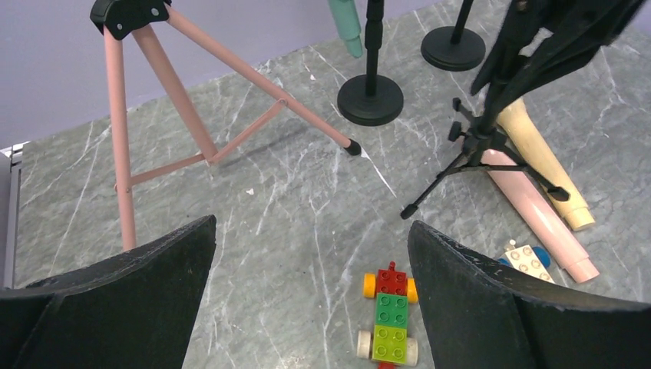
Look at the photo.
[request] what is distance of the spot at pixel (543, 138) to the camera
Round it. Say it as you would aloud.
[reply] Forty-six centimetres
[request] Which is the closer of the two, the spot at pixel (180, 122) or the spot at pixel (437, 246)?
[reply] The spot at pixel (437, 246)
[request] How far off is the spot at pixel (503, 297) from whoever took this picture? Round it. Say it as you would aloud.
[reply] Seven centimetres
